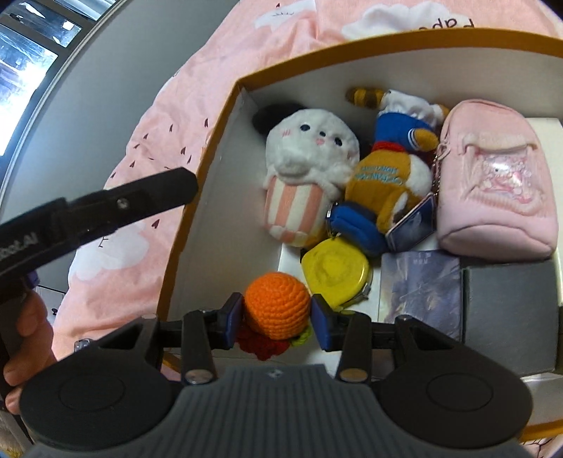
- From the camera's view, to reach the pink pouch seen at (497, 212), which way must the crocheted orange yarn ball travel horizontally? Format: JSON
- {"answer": "right"}
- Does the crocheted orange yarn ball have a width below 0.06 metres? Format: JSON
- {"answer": true}
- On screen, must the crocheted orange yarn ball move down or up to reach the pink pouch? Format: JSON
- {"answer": "up"}
